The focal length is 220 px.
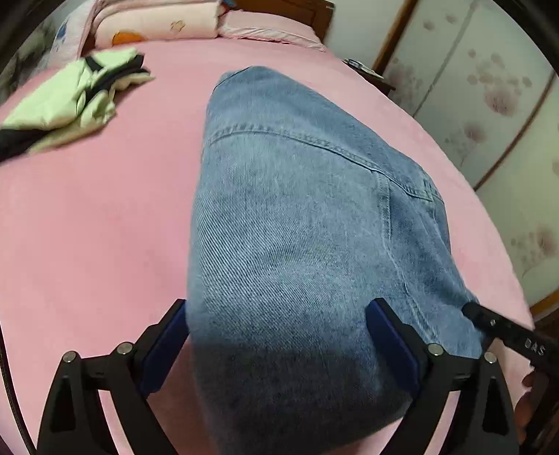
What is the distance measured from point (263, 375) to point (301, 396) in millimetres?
22

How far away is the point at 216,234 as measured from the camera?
0.116 m

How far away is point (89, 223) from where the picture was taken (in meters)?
0.153

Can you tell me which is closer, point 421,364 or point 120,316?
point 421,364

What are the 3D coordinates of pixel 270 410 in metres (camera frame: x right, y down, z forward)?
(-0.004, 0.086, 0.081)

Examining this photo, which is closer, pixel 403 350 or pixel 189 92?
pixel 403 350

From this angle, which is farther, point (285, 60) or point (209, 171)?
point (285, 60)

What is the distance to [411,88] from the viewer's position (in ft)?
3.933

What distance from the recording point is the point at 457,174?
51.5cm

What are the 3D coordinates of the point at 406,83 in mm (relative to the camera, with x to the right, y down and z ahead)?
(952, -1106, 1244)

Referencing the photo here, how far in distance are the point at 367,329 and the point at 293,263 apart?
0.183 feet

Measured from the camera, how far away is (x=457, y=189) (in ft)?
1.432

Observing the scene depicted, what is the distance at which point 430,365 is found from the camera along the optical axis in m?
0.057

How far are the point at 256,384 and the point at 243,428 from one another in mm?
29

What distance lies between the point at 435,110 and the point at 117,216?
1.623m

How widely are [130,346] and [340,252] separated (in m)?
0.120

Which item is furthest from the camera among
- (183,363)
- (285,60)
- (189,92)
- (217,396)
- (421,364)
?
(285,60)

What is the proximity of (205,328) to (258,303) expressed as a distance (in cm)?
2.8

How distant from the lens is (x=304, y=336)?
3.79 inches

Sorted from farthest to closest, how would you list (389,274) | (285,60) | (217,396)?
(285,60), (389,274), (217,396)

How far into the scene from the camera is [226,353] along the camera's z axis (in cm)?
8.9

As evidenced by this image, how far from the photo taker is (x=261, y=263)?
11.1 cm

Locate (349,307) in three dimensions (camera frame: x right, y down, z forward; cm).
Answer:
(3.8, 4.2, 11.2)
